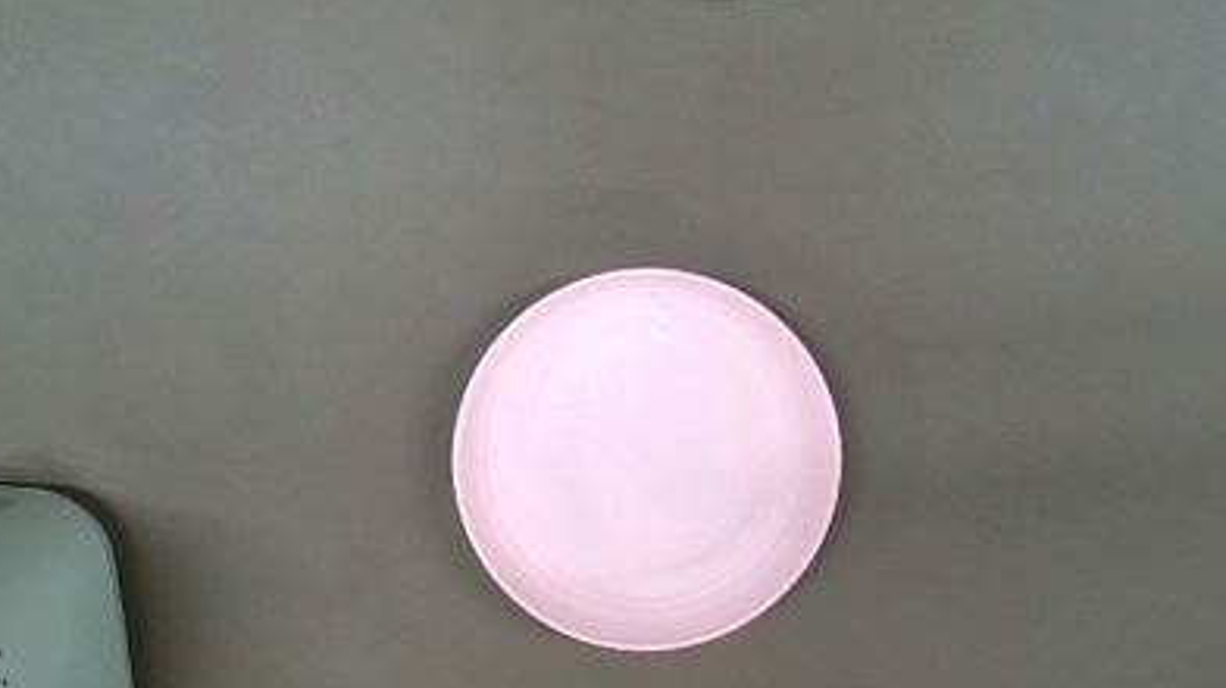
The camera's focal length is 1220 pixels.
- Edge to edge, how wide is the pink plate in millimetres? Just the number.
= 201
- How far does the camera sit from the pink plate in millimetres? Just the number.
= 645
